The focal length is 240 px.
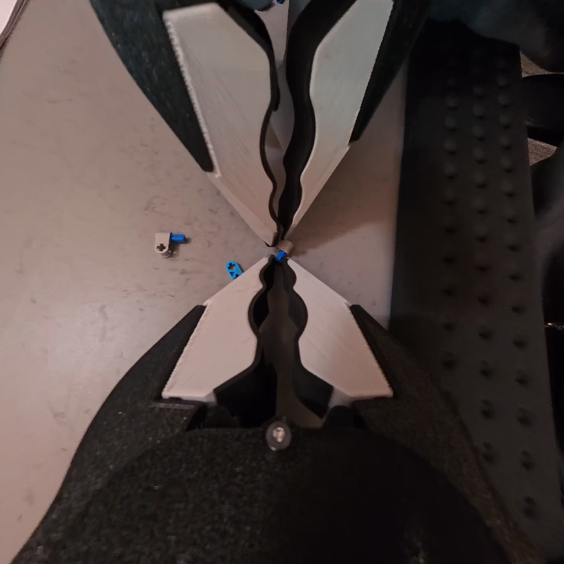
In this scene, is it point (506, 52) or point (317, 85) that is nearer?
point (317, 85)

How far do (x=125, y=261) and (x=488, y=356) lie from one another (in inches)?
8.76

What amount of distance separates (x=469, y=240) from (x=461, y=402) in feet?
0.334

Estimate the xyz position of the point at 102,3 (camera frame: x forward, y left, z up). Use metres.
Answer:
(0.050, 0.038, 0.059)

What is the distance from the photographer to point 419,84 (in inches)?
7.76

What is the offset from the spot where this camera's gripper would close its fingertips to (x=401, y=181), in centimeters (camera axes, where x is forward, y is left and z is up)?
(3.0, -9.2, 6.3)

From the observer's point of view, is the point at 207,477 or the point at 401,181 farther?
the point at 401,181

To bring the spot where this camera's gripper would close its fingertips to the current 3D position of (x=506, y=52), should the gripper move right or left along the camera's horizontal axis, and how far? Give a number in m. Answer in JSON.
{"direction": "right", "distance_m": 0.201}

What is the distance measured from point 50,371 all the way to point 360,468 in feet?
0.512

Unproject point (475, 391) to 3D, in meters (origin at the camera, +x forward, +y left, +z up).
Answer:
(0.133, -0.109, -0.062)

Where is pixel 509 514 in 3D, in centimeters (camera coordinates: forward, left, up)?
(4.5, -4.3, -4.4)

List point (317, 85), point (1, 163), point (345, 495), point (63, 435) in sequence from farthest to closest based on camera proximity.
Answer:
point (1, 163) → point (63, 435) → point (317, 85) → point (345, 495)

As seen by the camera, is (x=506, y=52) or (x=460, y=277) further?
(x=506, y=52)

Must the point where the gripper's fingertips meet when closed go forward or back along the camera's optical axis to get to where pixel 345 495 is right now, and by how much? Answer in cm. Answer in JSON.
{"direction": "back", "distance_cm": 11.0}

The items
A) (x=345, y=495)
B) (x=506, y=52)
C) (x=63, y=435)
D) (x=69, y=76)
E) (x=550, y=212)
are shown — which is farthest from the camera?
(x=506, y=52)

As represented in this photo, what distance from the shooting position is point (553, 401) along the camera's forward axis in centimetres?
15.9

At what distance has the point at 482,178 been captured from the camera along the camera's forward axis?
0.565 ft

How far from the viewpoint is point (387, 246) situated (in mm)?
171

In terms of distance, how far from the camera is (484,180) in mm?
172

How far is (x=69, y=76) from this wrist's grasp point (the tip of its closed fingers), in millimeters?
195

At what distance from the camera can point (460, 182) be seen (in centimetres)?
16.9

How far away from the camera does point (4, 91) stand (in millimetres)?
154

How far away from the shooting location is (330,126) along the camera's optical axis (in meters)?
0.089

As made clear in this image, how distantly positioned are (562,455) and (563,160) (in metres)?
0.219

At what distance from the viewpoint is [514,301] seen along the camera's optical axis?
0.495ft

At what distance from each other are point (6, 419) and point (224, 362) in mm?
132

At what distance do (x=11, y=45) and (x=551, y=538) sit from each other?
1.432 ft
